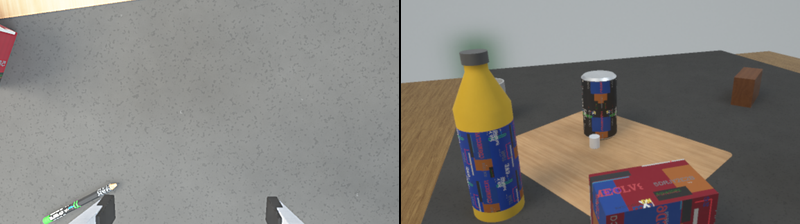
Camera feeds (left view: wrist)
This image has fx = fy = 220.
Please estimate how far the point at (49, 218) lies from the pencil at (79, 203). 4.3 centimetres
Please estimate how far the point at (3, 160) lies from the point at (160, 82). 21.6 centimetres
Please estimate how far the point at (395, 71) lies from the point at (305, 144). 11.8 centimetres
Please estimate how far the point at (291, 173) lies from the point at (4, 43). 34.7 centimetres
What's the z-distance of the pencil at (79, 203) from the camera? 26.5 centimetres
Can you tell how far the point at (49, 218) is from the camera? 27.0 centimetres
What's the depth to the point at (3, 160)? 27.4 centimetres
